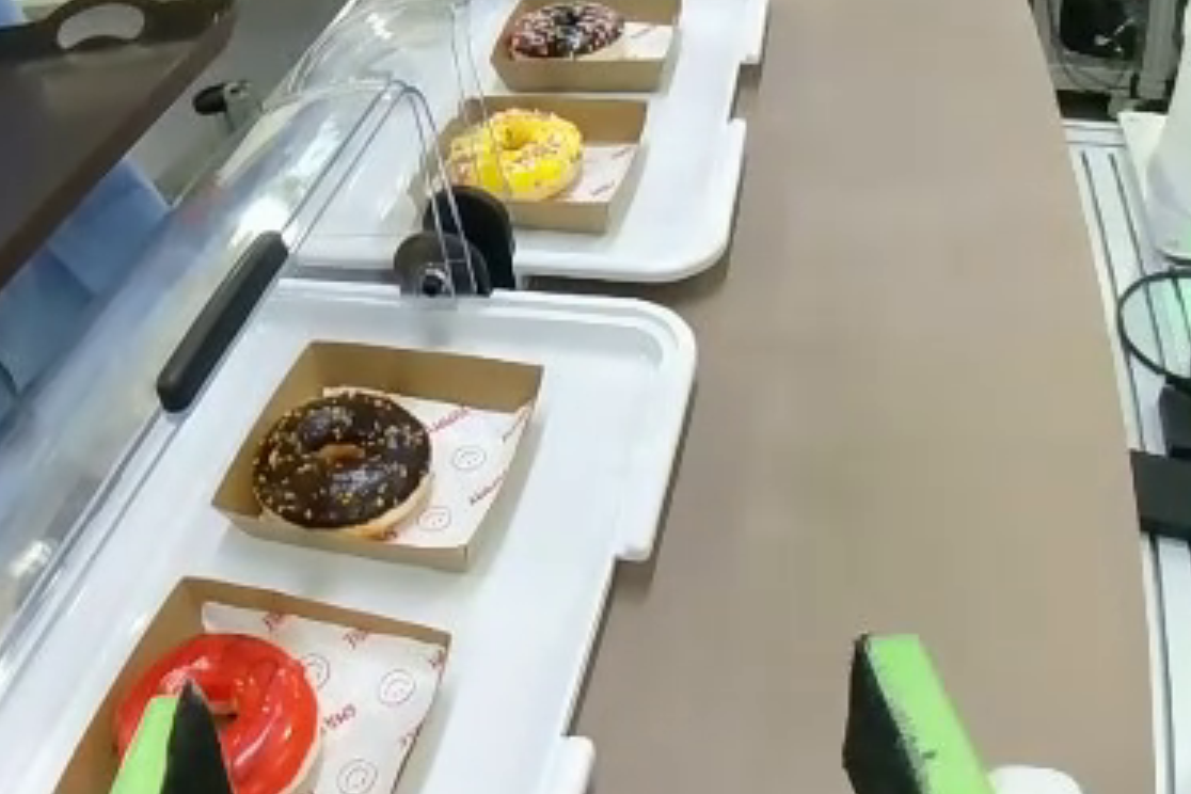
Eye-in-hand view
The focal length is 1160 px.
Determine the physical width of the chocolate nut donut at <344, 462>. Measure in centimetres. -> Maybe 8.9 cm.
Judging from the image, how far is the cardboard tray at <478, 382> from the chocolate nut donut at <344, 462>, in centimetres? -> My estimate is 9.2 cm.
